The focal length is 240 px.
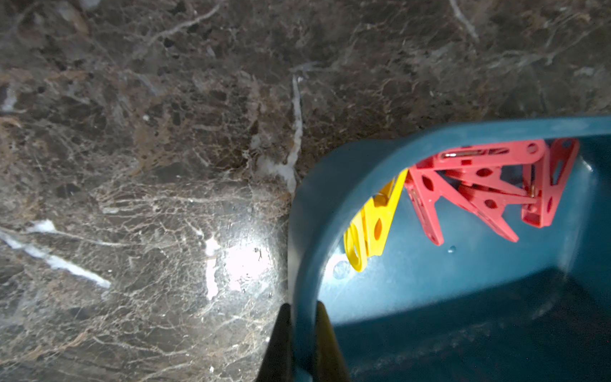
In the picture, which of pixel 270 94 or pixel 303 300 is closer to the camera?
pixel 303 300

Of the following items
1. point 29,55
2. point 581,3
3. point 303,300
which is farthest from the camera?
point 581,3

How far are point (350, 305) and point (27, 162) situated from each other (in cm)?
18.7

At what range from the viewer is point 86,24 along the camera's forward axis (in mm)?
94

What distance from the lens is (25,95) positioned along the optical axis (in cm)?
9.7

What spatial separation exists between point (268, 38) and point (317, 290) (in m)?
0.105

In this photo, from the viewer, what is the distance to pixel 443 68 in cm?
13.6

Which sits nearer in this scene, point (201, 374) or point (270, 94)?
point (270, 94)

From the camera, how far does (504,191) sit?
0.149 meters

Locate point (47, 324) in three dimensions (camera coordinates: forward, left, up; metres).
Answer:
(0.130, 0.141, -0.068)

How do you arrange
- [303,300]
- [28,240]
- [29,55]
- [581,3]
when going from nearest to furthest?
[303,300]
[29,55]
[28,240]
[581,3]

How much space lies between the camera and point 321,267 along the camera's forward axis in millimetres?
70

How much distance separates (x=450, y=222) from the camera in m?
0.165

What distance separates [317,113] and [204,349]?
0.155m

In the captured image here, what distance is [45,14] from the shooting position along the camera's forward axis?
0.294 feet

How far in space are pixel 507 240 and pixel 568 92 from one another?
9.9 cm

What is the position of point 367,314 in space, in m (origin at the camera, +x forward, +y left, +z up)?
(0.171, -0.042, -0.078)

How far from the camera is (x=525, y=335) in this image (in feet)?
0.614

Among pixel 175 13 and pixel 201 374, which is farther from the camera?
pixel 201 374

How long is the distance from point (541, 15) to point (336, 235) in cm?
18.2

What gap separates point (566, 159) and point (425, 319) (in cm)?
13.2

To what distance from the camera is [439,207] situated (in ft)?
0.522

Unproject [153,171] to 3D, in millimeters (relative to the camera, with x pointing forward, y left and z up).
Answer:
(118, 77, 9)
